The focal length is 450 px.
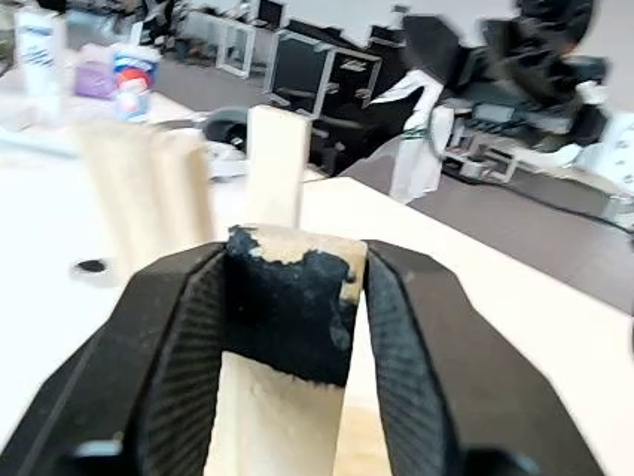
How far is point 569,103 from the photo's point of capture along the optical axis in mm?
267

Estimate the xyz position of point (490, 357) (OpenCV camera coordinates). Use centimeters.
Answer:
(2.3, 1.6, 6.3)

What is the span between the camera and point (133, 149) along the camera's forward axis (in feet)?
0.415

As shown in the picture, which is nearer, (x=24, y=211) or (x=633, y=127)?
(x=633, y=127)

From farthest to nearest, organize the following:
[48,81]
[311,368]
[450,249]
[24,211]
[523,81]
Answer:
[48,81] > [450,249] > [24,211] > [523,81] > [311,368]

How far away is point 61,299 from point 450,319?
16.72 inches

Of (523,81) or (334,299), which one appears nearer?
(334,299)

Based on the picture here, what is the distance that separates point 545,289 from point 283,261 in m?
0.724

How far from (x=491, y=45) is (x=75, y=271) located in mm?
413

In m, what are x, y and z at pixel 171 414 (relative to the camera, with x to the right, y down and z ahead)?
(-0.020, 0.024, 0.061)

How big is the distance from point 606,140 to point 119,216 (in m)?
0.303

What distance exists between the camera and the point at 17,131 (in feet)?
2.185

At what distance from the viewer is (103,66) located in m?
1.001

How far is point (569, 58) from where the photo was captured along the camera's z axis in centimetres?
27.1

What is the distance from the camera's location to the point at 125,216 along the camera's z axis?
0.140 meters

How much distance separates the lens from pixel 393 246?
0.094 metres

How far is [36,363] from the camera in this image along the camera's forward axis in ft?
1.102

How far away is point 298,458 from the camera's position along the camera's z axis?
0.103 metres

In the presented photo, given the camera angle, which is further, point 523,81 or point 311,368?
point 523,81

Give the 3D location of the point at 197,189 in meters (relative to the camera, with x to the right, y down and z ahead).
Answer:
(-0.036, -0.015, 0.133)

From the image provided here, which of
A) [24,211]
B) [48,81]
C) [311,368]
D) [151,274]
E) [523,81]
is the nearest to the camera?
[151,274]

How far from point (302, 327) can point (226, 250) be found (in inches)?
0.90
